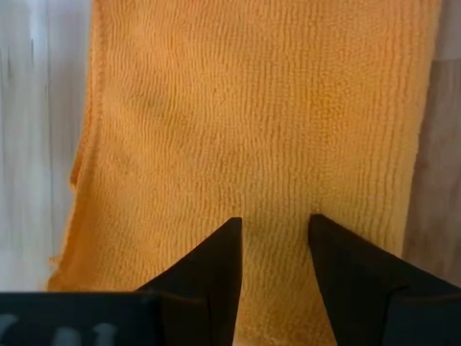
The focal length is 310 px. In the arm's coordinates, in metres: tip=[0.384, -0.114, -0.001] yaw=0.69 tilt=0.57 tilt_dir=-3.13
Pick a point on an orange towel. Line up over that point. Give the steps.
Orange towel: at (256, 94)
Going straight down, the gripper lands at: (279, 227)
Gap right in the image ≈ -0.008 m
Gap up in the image ≈ 0.050 m
Image right, in the arm's axes = (cos(yaw), sin(yaw)) = (cos(0.69), sin(0.69)) = (0.771, 0.637)
Image up, in the arm's axes = (-sin(yaw), cos(yaw)) = (-0.637, 0.771)
Move = gap right × image right + gap up × image up = -0.008 × (0.771, 0.637) + 0.050 × (-0.637, 0.771) = (-0.038, 0.033) m
New position = tip + move = (0.384, -0.114) + (-0.038, 0.033) = (0.346, -0.081) m
Distance to move = √((-0.038)² + 0.033²) = 0.050 m
Lined up already (within 0.02 m)? 0.050 ≥ 0.02, so no
